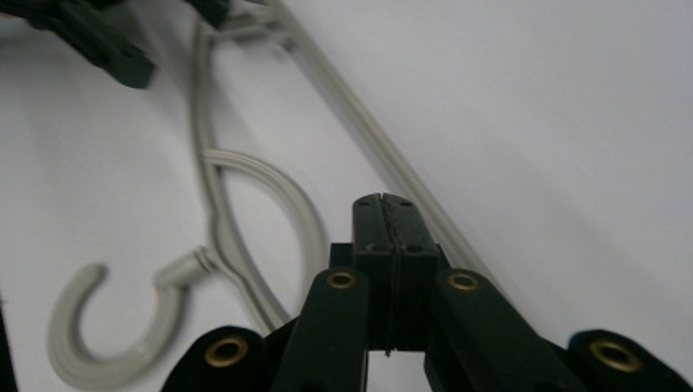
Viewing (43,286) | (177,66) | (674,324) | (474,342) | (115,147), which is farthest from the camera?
(177,66)

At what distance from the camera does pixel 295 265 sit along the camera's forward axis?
0.174 m

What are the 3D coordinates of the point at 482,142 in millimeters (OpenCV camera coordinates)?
(76, -29, 196)

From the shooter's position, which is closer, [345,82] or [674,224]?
[674,224]

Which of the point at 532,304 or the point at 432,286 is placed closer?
the point at 432,286

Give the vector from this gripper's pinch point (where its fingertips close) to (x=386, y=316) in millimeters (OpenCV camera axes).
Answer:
(0, 20, -33)

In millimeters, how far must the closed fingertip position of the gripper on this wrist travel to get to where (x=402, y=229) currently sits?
26

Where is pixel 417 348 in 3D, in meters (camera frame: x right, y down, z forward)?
(0.016, 0.035, 0.080)

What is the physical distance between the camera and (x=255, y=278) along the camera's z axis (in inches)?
6.77

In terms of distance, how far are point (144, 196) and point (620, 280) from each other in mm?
243

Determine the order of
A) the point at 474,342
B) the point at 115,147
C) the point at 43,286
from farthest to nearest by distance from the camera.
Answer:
the point at 115,147 → the point at 43,286 → the point at 474,342

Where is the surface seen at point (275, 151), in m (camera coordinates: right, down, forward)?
(-0.041, -0.026, 0.205)

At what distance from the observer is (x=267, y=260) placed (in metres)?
0.176

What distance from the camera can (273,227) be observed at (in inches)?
7.24

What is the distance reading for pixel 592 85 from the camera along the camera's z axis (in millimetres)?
208

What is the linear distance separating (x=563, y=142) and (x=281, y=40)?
0.187m

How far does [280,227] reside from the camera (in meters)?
0.184

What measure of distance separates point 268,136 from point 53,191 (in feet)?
0.423

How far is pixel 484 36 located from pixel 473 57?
0.021 meters

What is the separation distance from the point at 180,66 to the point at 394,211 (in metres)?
0.211

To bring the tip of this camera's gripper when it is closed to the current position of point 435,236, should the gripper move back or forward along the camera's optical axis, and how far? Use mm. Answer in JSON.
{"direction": "forward", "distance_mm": 62}

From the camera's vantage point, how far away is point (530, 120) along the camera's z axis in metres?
0.201

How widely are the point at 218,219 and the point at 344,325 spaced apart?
14.5 centimetres

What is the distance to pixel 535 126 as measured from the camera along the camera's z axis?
0.198m

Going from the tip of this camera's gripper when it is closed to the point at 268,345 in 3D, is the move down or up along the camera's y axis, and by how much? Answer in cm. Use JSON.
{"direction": "down", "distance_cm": 2.0}

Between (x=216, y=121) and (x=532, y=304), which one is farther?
(x=216, y=121)

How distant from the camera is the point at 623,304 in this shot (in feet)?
0.509
